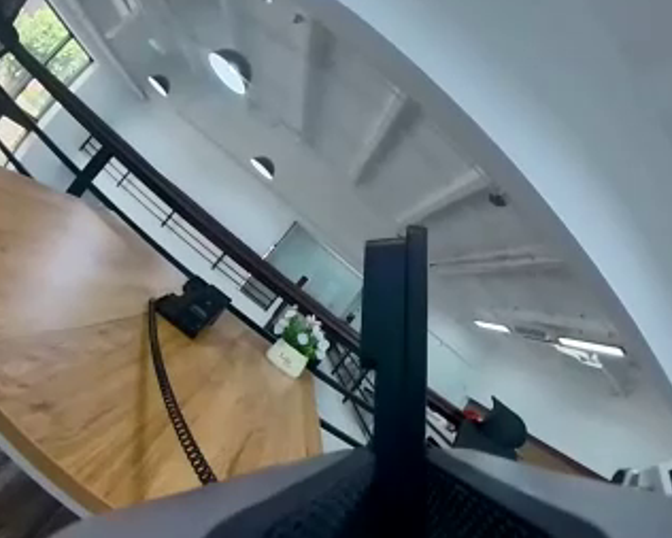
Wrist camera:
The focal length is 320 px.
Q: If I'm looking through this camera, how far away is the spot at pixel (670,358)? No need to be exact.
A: ~155 centimetres.
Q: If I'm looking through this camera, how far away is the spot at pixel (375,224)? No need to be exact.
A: ~657 centimetres.
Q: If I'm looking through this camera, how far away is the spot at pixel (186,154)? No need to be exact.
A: ~598 centimetres.
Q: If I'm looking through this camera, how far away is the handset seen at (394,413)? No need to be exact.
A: ~9 centimetres.
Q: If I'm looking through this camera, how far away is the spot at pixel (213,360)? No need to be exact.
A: ~69 centimetres.
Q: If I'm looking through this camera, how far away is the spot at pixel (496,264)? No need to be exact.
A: ~465 centimetres.
